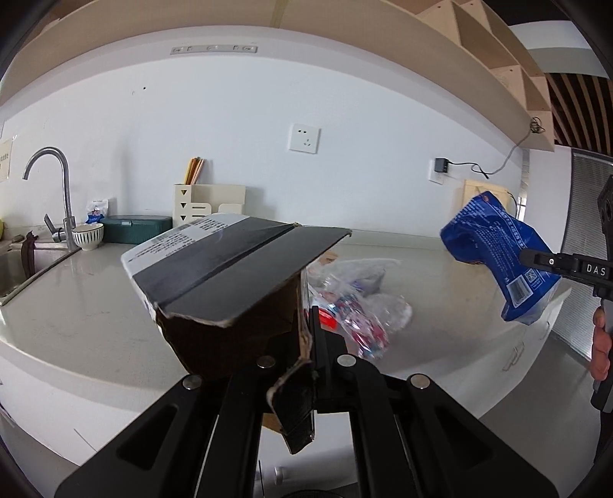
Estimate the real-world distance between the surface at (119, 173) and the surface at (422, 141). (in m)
1.134 m

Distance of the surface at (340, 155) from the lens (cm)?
74.8 cm

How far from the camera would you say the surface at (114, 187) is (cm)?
57.6 cm

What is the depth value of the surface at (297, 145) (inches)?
27.6 in

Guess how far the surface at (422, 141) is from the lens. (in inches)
31.6 in

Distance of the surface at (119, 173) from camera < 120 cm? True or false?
true

